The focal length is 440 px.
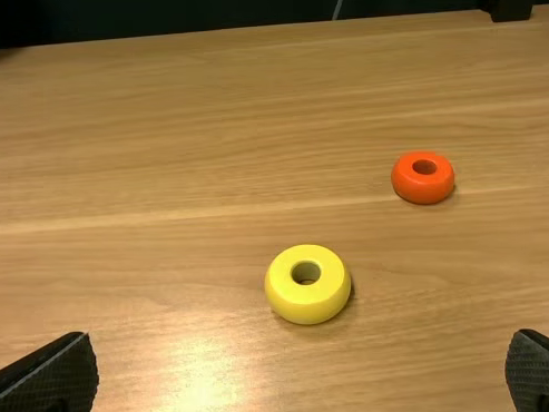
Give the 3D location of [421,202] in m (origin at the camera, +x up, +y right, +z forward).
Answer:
(0.003, 0.101, 0.295)

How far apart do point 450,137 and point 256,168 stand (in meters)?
0.16

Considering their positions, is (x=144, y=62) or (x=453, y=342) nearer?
(x=453, y=342)

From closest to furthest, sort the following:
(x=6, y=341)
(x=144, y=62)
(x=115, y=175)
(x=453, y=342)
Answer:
(x=453, y=342) < (x=6, y=341) < (x=115, y=175) < (x=144, y=62)

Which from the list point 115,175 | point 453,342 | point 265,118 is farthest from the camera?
point 265,118

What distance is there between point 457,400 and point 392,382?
3.0cm

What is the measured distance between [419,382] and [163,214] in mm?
203

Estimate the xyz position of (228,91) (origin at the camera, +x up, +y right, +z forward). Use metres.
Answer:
(0.116, -0.046, 0.446)

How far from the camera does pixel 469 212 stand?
11.41 inches

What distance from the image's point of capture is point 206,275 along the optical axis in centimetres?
27.2

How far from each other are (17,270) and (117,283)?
73 millimetres

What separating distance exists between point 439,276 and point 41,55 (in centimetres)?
55.5

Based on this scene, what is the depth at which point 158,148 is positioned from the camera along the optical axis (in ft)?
1.25

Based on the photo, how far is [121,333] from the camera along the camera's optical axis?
0.811 feet

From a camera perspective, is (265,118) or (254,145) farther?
(265,118)

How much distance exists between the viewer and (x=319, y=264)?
24.4 centimetres

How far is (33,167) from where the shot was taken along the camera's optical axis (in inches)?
14.86

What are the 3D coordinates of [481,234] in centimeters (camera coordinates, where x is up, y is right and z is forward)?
(-1.8, 13.4, 27.4)

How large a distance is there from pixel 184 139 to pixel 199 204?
0.09 m

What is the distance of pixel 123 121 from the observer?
0.42 meters

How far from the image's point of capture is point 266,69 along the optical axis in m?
0.48

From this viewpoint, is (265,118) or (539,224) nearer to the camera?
(539,224)

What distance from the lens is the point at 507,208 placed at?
0.945 feet
